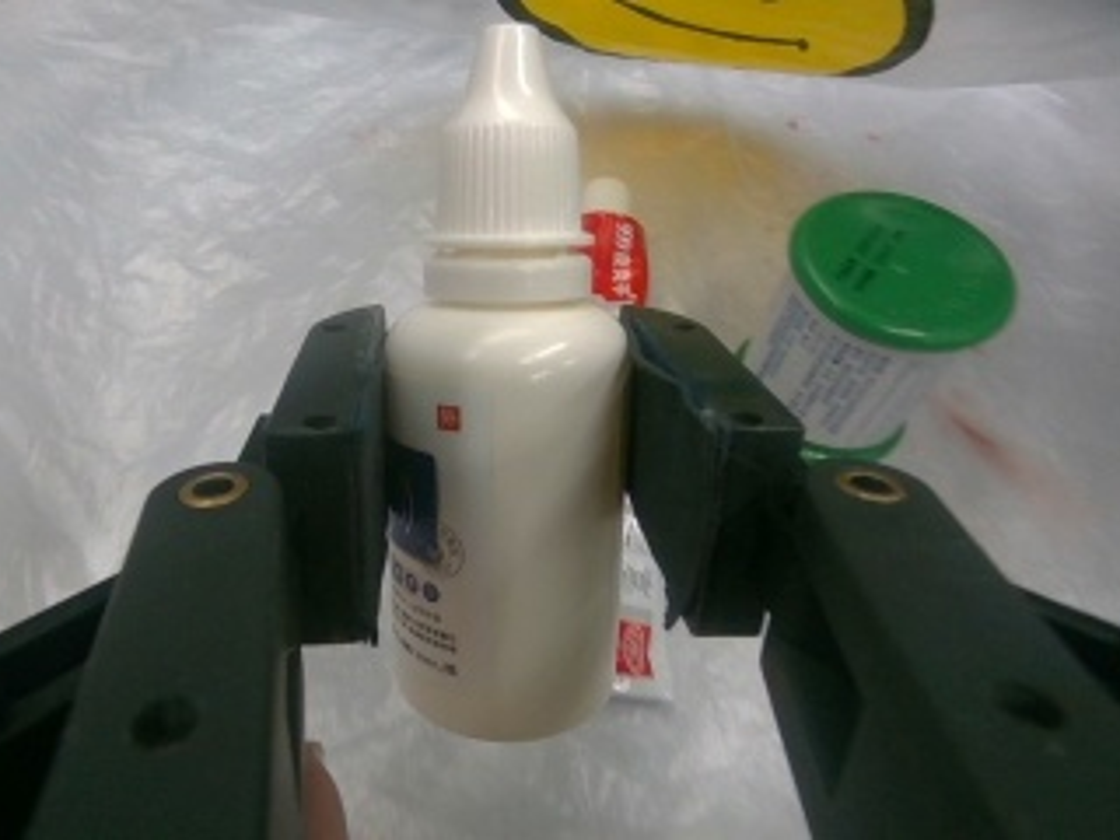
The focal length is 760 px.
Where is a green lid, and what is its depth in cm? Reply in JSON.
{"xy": [901, 271], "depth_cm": 13.7}
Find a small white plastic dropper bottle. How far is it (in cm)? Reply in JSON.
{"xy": [505, 355], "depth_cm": 8.0}
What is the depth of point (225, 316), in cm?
19.1
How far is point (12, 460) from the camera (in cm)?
16.3
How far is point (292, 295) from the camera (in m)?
0.197
